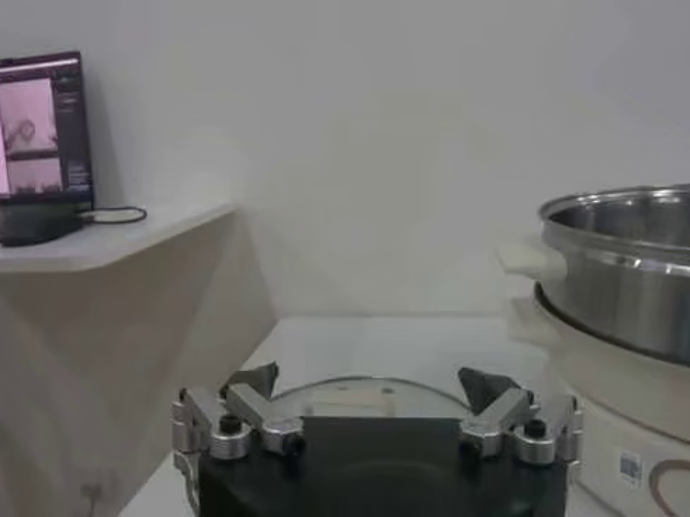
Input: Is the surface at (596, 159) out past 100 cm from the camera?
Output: no
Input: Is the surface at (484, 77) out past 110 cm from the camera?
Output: no
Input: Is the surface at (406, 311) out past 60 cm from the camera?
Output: yes
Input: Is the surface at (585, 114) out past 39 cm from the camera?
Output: yes
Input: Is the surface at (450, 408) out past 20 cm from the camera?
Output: yes
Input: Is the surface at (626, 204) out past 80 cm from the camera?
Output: no
